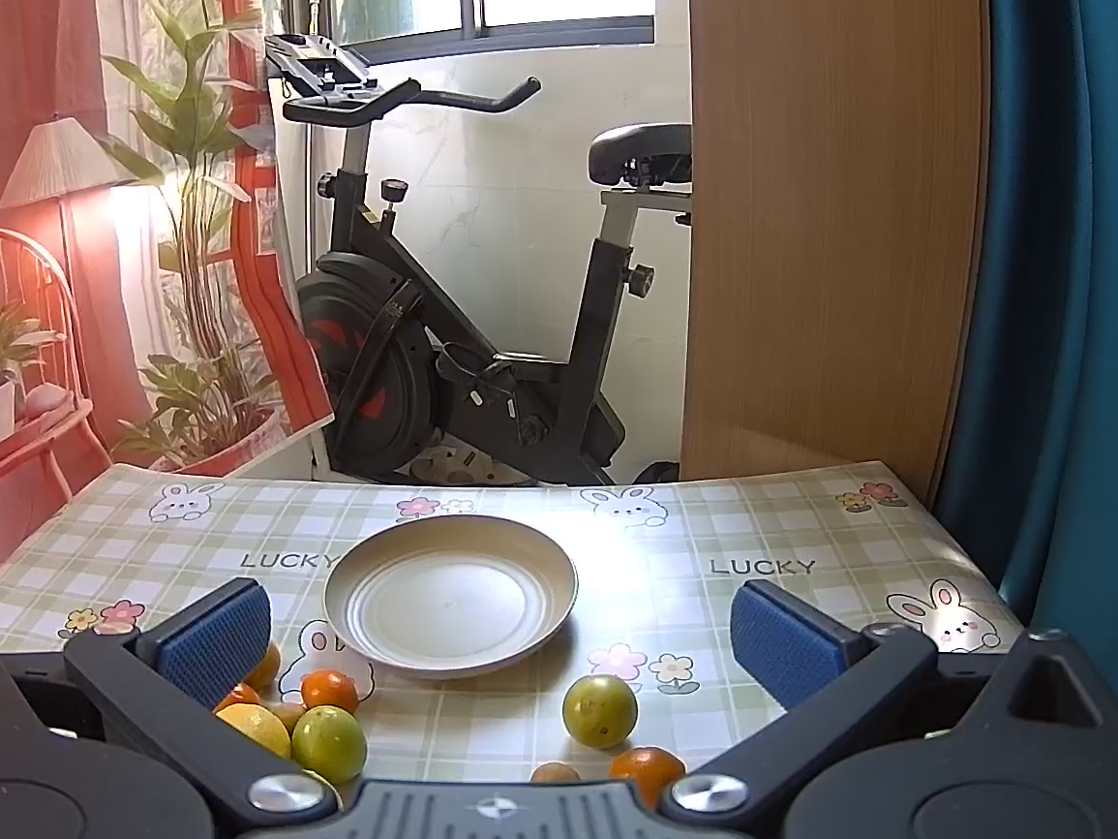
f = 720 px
**Question:** To pick up the green fruit, how wide is it across? Answer in inches.
**Answer:** 1.7 inches

**Question:** Please give distance of the empty plate seen at (451, 599) from the checked tablecloth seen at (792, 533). Answer in inches.
**Answer:** 13.4 inches

**Question:** What depth does the camera see the green fruit at? Answer in inches.
**Answer:** 15.3 inches

**Question:** So how far away from us is the empty plate in this picture? Answer in inches.
**Answer:** 20.8 inches

**Question:** Depth of the checked tablecloth from the viewer? Answer in inches.
**Answer:** 25.8 inches

